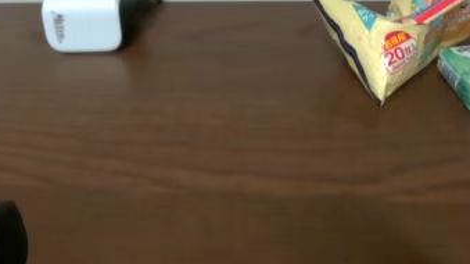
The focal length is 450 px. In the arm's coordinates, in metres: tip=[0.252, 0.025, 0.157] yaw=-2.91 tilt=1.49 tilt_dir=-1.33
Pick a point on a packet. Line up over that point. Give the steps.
Packet: at (467, 64)
Going straight down, the gripper lands: below the image
Offset right in the image ≈ 0.196 m
Offset up in the image ≈ 0.297 m
Image right, in the arm's axes = (cos(yaw), sin(yaw)) = (cos(-2.91), sin(-2.91)) = (-0.973, -0.230)
Image up, in the arm's axes = (-sin(yaw), cos(yaw)) = (0.230, -0.973)
Move = offset right · image right + offset up · image up = 0.196 · (-0.973, -0.230) + 0.297 · (0.230, -0.973) = (-0.122, -0.334) m
New position = tip + move = (0.252, 0.025) + (-0.122, -0.334) = (0.130, -0.309) m
Distance to move = √((-0.122)² + (-0.334)²) = 0.356 m
Already lined up (within 0.02 m)? 0.356 ≥ 0.02, so no
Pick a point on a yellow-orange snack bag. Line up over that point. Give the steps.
Yellow-orange snack bag: at (440, 10)
Going straight down, the gripper lands: below the image
Offset right in the image ≈ 0.182 m
Offset up in the image ≈ 0.340 m
Image right, in the arm's axes = (cos(yaw), sin(yaw)) = (cos(-2.91), sin(-2.91)) = (-0.973, -0.230)
Image up, in the arm's axes = (-sin(yaw), cos(yaw)) = (0.230, -0.973)
Move = offset right · image right + offset up · image up = 0.182 · (-0.973, -0.230) + 0.340 · (0.230, -0.973) = (-0.099, -0.373) m
New position = tip + move = (0.252, 0.025) + (-0.099, -0.373) = (0.153, -0.348) m
Distance to move = √((-0.099)² + (-0.373)²) = 0.386 m
Already lined up (within 0.02 m)? 0.386 ≥ 0.02, so no
